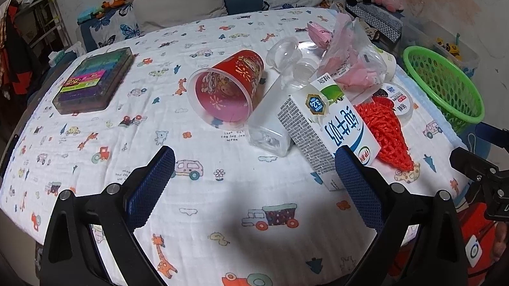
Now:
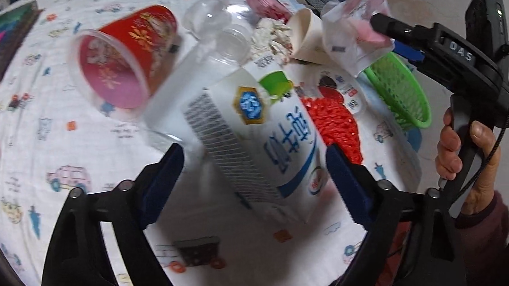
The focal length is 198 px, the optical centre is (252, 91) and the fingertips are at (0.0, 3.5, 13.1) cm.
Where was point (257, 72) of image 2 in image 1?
[319, 86]
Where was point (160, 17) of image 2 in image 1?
[251, 58]
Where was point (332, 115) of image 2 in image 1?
[376, 112]
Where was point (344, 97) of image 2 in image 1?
[394, 103]
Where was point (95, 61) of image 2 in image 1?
[206, 91]
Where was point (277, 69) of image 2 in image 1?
[333, 83]
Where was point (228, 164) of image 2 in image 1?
[305, 143]
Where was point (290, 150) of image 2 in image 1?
[343, 133]
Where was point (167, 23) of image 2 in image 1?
[257, 62]
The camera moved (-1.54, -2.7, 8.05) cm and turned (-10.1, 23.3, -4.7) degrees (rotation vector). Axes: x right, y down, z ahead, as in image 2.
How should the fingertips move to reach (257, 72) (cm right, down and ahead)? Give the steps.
Same point in image 1: (319, 86)
Lens distortion: too large to triangulate
Estimated depth ≈ 12.4 cm
Right of the camera = (x − centre x) × depth / focal length = (257 − 252) × 12.4 / 198 = 0.3 cm
Down from the camera = (y − centre y) × depth / focal length = (72 − 91) × 12.4 / 198 = -1.2 cm
From the fingertips = (right, down, depth) − fingertips = (0.3, -1.2, 12.4) − (0.0, 3.5, 13.1) = (0.3, -4.7, -0.7) cm
Between the fingers? no
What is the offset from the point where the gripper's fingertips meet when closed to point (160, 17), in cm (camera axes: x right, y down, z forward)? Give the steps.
Same point in image 1: (251, 58)
Lens distortion: too large to triangulate
Estimated depth ≈ 18.0 cm
Right of the camera ≈ -9.6 cm
Down from the camera ≈ -7.8 cm
From the fingertips = (right, down, depth) − fingertips = (-9.6, -7.8, 18.0) − (0.0, 3.5, 13.1) = (-9.6, -11.3, 4.9) cm
Between the fingers? no
